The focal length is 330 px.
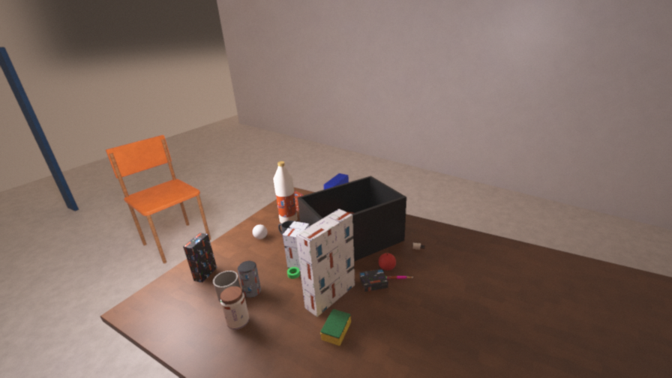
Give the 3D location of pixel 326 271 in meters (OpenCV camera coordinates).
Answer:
(-0.031, 0.267, 1.085)

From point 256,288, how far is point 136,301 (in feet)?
1.47

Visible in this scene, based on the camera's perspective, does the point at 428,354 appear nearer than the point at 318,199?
Yes

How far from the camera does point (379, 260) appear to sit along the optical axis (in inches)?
50.91

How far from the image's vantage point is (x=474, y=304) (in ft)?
3.72

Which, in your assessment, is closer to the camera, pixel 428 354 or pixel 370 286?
pixel 428 354

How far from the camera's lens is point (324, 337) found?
102.4 cm

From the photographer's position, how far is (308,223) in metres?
1.38

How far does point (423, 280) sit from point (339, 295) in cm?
32.3

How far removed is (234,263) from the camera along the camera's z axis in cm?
139.2

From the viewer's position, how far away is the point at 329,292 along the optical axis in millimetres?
1132

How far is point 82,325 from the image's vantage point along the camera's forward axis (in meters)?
2.06

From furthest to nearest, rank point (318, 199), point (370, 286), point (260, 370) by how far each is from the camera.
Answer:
point (318, 199)
point (370, 286)
point (260, 370)

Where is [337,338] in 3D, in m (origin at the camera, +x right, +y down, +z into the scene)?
(0.003, 0.450, 1.002)

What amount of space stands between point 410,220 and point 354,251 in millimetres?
415

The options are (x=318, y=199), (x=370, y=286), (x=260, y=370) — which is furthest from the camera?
(x=318, y=199)

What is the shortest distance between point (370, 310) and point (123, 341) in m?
1.64

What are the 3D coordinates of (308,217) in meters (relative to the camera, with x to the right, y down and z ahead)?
(-0.112, 0.115, 1.362)

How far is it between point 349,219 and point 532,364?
65.8 cm

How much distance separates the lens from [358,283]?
1252mm

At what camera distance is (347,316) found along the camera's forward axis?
3.500 feet

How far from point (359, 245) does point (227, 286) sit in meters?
0.52

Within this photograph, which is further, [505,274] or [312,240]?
[505,274]
